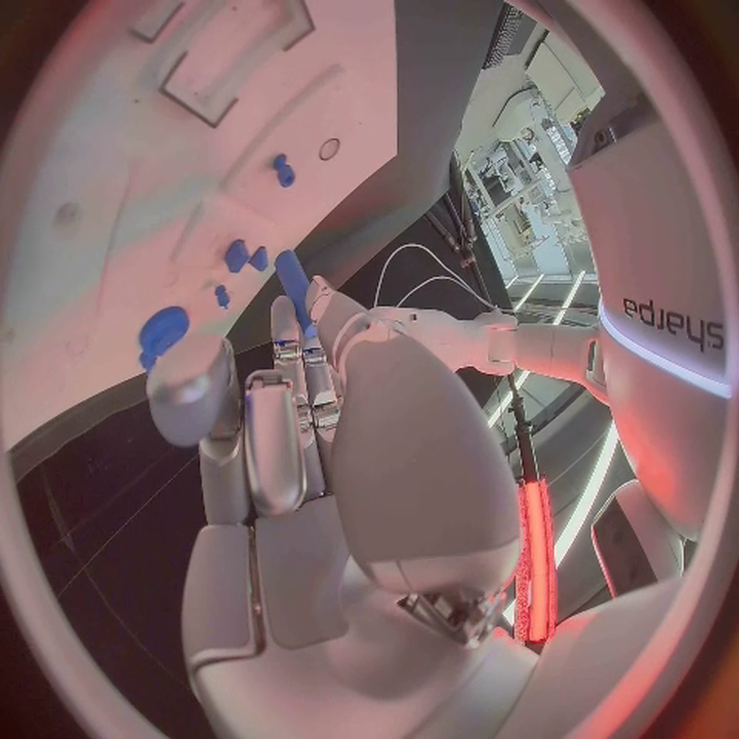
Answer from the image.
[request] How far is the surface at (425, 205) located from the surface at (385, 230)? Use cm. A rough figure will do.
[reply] 16 centimetres
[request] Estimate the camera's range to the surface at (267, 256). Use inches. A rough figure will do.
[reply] 9 inches
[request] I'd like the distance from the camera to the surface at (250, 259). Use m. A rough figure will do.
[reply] 0.21 metres
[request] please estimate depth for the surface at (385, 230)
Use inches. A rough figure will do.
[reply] 20 inches
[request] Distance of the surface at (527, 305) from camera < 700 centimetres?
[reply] yes
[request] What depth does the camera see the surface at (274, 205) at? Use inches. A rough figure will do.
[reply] 7 inches
